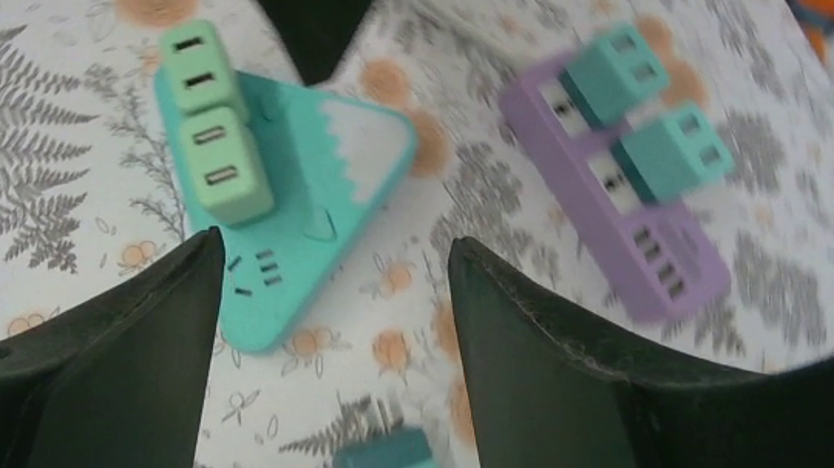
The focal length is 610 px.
[request] fingertips to the left of the teal cube at (674,156)? Yes or no?
[reply] Yes.
[request] Identify the direction, left or right, in which the purple power strip must move to be horizontally centred in the picture.
[reply] Left.
[request] To get to the teal cube at (674,156), what vertical direction in the photo does the purple power strip need to move in?
[reply] Up.
[request] Advancing 0.2 meters: do the gripper fingertips stop short of the teal cube at (674,156)? Yes or no?
[reply] No.
[request] Is advancing the gripper 0.066 meters too little to take its fingertips up to the purple power strip? Yes or no?
[reply] Yes.
